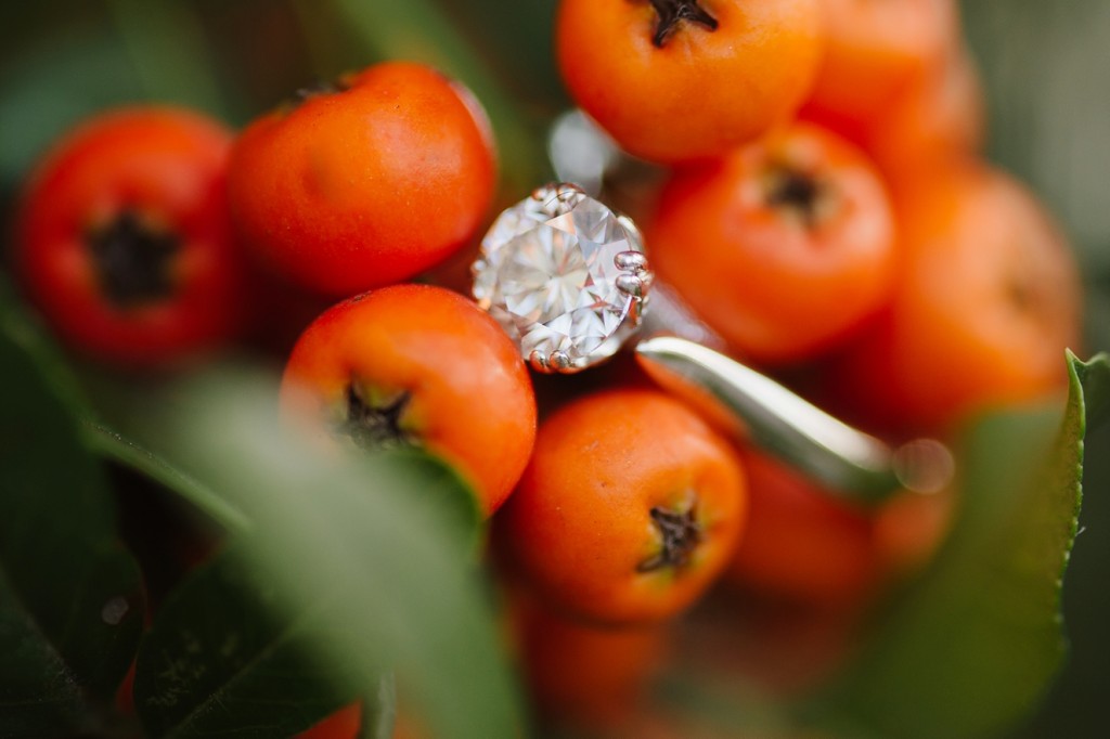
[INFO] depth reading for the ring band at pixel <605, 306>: 50 mm
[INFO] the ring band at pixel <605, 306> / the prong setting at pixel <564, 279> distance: 2 mm
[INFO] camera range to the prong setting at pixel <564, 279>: 51 mm
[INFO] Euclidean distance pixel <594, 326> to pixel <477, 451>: 8 mm
